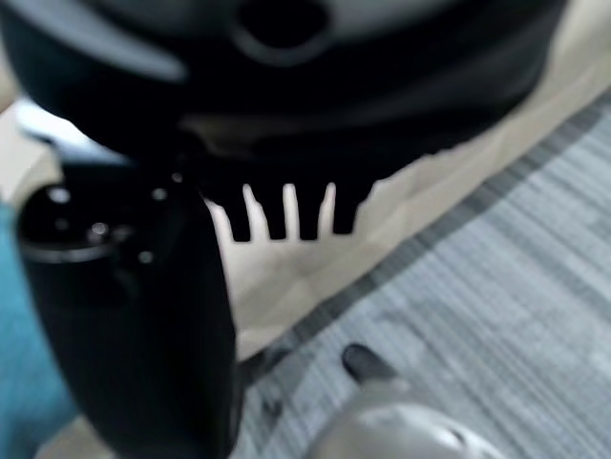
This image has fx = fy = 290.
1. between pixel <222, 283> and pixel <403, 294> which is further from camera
pixel <403, 294>
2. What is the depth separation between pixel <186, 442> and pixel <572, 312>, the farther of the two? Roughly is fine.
43 cm
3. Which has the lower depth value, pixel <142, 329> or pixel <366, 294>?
pixel <142, 329>
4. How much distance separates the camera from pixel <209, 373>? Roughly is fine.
8 cm
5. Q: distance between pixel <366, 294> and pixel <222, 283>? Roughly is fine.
56 cm
